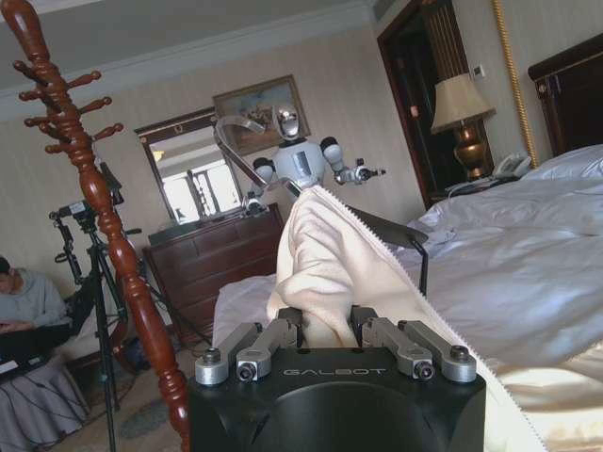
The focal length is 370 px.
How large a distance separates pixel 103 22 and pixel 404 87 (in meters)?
2.680

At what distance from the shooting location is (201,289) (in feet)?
10.205

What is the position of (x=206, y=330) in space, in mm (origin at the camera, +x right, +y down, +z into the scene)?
(-820, 838, 3146)

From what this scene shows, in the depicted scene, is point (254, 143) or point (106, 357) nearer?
point (106, 357)

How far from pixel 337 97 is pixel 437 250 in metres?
2.839

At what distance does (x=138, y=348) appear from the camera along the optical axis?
9.937 feet

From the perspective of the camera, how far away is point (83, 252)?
330.4 centimetres

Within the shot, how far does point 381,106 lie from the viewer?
3.810 meters

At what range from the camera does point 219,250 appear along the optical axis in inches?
123.16

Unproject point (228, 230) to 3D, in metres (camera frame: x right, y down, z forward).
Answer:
(-0.633, -0.010, 3.140)

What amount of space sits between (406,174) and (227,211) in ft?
6.210

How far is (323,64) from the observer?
3670 mm

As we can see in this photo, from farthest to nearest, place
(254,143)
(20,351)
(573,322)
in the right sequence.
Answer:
(254,143)
(20,351)
(573,322)

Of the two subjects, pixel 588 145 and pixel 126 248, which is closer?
pixel 126 248

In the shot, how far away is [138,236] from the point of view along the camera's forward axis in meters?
3.405

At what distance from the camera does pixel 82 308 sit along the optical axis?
2921 mm

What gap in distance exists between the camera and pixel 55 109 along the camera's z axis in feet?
3.747

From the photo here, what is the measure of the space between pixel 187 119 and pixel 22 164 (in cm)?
146.0

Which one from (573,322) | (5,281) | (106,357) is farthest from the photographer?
(5,281)

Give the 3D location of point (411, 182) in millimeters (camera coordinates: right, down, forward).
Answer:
(1140, -521, 3929)

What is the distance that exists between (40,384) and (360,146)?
3.217 meters

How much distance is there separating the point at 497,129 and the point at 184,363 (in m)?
2.820

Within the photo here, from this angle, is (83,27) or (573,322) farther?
(83,27)
